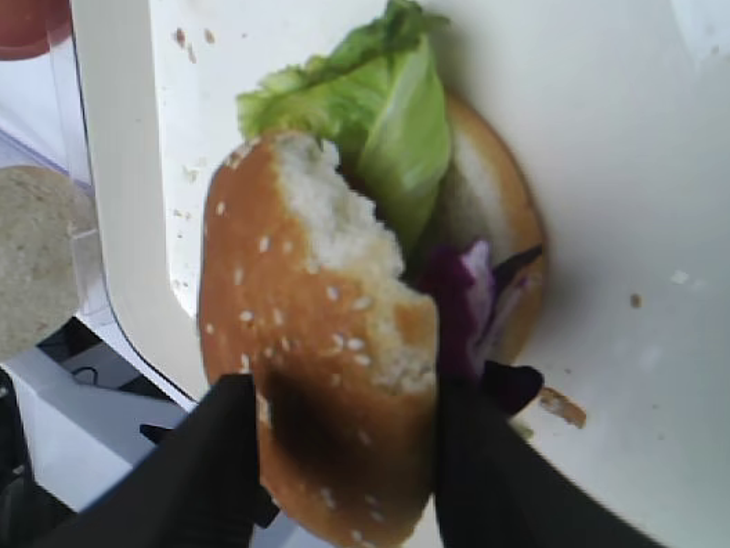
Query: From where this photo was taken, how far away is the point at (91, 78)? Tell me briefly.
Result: That's 22.7 cm.
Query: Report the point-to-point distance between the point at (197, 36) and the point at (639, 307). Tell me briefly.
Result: ~15.6 cm
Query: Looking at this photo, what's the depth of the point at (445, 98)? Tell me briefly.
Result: Estimated at 15.3 cm.
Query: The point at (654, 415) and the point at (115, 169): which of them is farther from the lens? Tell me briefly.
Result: The point at (115, 169).
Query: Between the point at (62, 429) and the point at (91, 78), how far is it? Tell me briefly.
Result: Estimated: 26.6 cm.
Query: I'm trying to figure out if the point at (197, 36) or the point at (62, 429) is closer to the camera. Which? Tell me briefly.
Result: That's the point at (197, 36).
